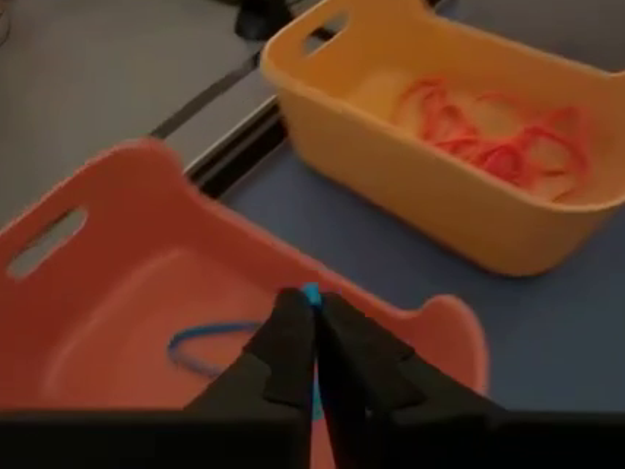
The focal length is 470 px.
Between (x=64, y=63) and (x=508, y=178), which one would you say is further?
(x=64, y=63)

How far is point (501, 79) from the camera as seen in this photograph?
0.323m

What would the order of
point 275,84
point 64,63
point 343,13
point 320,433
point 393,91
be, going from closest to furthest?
point 320,433
point 275,84
point 343,13
point 393,91
point 64,63

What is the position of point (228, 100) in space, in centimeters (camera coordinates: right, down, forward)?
(-31.6, -50.1, 174.4)

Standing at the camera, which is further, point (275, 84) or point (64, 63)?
point (64, 63)

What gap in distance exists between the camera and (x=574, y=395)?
23.0 cm

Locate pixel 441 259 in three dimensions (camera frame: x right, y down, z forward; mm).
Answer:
(73, 14, 277)

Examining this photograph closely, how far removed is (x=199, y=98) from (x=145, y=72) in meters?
0.335

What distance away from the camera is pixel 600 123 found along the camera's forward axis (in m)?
0.291

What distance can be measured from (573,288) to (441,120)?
139mm

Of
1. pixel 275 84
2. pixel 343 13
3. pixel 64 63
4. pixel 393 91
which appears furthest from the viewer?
pixel 64 63

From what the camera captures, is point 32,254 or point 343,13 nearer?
point 32,254

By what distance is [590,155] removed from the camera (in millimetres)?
296

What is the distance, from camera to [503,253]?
24.5 cm

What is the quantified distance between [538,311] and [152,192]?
21.5 cm

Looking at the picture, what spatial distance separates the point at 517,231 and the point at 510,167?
9.1cm

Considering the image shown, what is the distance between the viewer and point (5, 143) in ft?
5.652

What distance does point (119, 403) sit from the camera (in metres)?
0.235

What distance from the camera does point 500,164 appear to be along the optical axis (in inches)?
11.75

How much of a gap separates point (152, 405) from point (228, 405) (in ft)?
0.662

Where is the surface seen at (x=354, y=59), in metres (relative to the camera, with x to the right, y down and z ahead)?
(0.029, -0.124, 0.338)

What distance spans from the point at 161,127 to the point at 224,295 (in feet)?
5.135

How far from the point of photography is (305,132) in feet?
0.941
